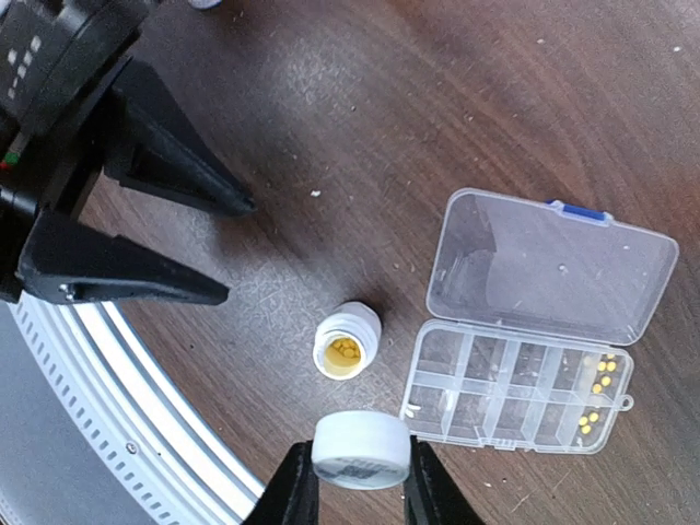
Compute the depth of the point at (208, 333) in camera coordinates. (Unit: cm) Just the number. 21.2
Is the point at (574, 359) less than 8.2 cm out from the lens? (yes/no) no
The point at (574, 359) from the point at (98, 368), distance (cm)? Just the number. 31.8
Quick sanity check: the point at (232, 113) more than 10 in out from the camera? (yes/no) no
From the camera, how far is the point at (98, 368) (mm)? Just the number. 227
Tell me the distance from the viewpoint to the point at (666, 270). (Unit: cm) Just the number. 14.6
